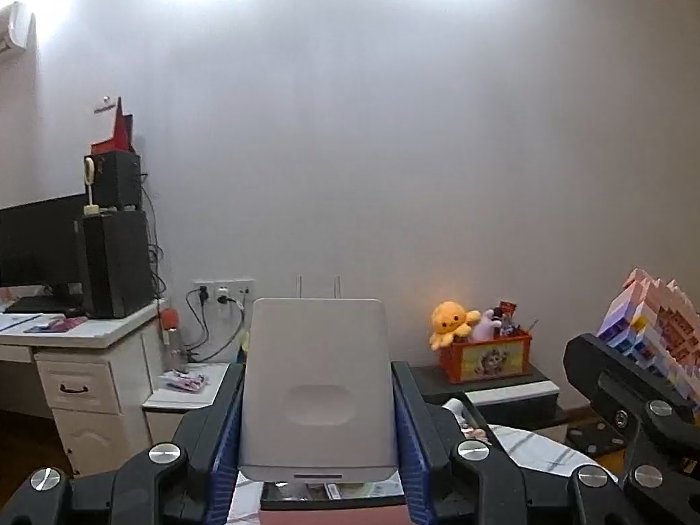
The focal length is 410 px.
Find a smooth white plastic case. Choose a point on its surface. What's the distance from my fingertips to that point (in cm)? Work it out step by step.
Where the fingertips would meet: at (312, 375), depth ≈ 13.1 cm
Smooth white plastic case: at (318, 396), depth ≈ 9.7 cm
Ahead = object depth - fingertip depth = 9.7 - 13.1 = -3.4 cm
Right of the fingertips ≈ 0.1 cm
Down from the fingertips ≈ -0.3 cm
Straight-line distance = √(ahead² + right² + down²) = √((-3.4)² + 0.1² + (-0.3)²) = 3.4 cm
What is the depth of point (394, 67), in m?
1.453
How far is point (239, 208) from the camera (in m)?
1.536
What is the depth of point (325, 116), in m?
1.485
